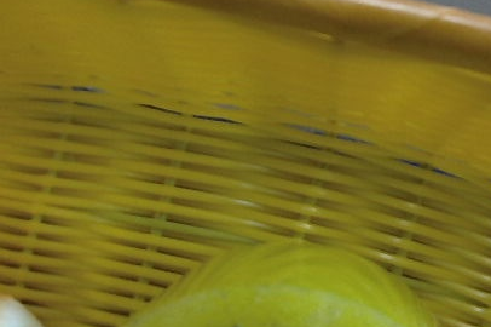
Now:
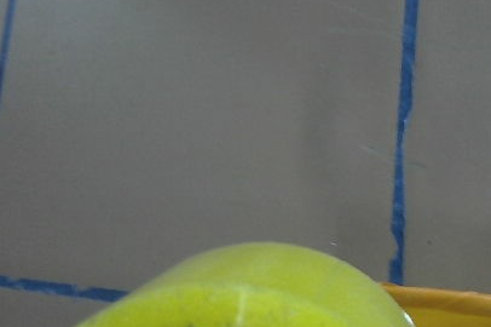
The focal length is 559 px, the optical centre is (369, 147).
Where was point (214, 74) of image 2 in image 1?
out of view
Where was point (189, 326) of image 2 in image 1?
moved
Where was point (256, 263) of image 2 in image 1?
moved
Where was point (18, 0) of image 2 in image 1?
out of view
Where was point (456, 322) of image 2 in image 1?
[17, 18]
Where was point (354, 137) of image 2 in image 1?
out of view
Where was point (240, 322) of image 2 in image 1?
moved
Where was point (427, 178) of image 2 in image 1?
out of view
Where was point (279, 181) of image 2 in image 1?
out of view
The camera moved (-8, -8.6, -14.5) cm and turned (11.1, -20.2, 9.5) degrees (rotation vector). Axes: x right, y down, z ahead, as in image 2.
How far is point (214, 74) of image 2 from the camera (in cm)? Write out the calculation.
Same point in image 1: out of view, so can't triangulate
Depth by eye ≈ 44.1 cm
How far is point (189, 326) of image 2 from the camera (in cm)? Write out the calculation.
Same point in image 1: it moved, so can't triangulate
Depth by eye ≈ 10.4 cm
